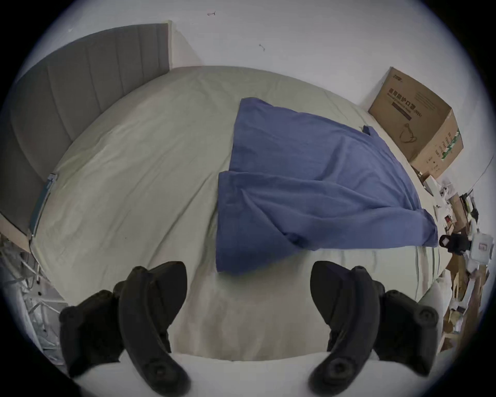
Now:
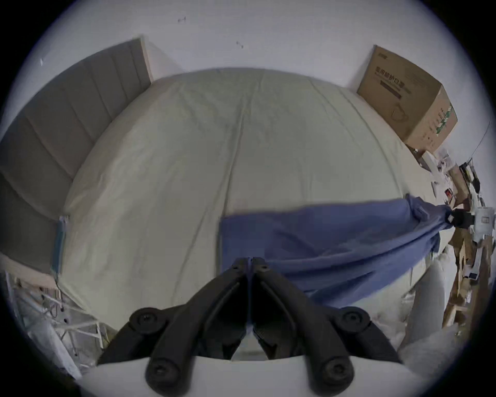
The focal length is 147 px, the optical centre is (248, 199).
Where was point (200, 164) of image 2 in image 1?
[206, 137]
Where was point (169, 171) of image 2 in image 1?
[172, 139]
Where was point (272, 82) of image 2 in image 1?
[288, 85]
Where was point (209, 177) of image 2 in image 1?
[214, 150]
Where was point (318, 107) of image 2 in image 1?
[331, 113]
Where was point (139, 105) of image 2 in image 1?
[154, 85]
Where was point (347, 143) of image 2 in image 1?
[358, 148]
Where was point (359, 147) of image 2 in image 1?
[370, 155]
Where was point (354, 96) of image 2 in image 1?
[365, 112]
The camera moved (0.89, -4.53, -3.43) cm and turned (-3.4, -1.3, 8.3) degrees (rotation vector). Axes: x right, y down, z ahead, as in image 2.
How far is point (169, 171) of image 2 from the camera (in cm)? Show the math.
Match in image 1: (172, 139)
Lens distortion: too large to triangulate
Depth ≈ 25.9 cm
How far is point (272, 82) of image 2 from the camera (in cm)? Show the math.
Match in image 1: (288, 85)
Lens distortion: too large to triangulate
Depth ≈ 53.3 cm
